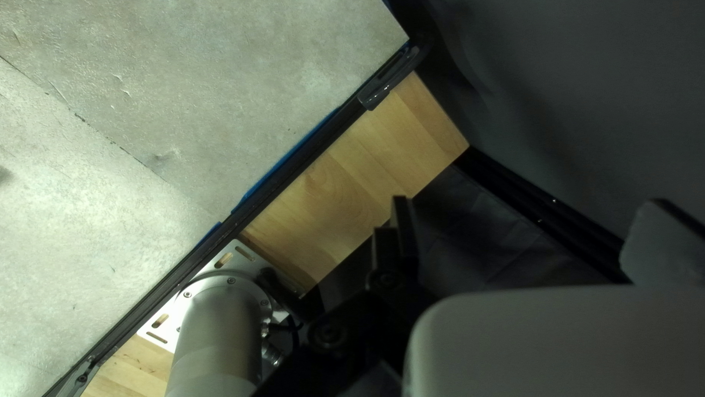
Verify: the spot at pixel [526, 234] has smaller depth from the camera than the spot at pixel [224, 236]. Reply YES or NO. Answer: NO
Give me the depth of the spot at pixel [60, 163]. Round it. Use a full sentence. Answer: The depth at the spot at pixel [60, 163] is 16 inches.
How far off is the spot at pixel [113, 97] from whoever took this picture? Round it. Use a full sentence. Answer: The distance between the lens and the spot at pixel [113, 97] is 16 inches.
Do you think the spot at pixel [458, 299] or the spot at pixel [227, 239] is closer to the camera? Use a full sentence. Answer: Between the spot at pixel [458, 299] and the spot at pixel [227, 239], the lens is nearest to the spot at pixel [458, 299].
